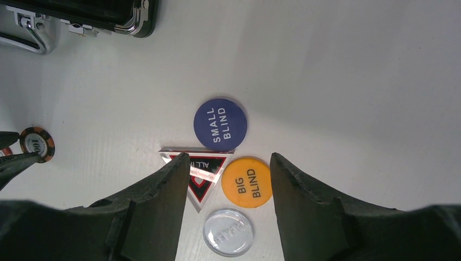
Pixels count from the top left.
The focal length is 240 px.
Hey, is the blue dealer button located at (219, 119) within 3 cm of your fingertips right now? -> no
